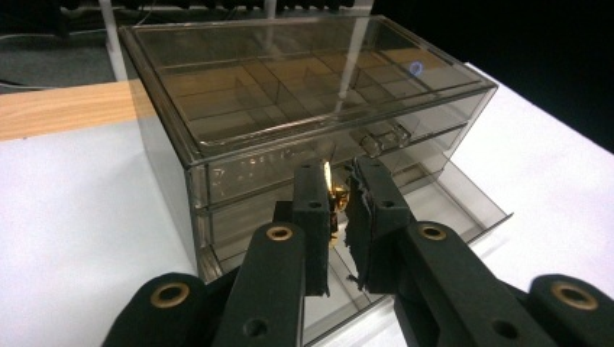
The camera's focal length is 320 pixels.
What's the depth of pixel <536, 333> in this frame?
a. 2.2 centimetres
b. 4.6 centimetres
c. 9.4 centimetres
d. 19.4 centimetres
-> b.
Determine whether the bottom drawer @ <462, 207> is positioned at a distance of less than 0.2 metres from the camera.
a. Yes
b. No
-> b.
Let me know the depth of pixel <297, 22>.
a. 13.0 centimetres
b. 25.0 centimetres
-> b.
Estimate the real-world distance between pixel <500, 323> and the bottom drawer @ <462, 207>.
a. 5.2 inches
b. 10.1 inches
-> b.
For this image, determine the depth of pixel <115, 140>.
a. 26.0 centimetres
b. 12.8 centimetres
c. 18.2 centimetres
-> a.
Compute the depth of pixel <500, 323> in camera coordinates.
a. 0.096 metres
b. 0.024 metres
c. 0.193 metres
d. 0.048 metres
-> d.
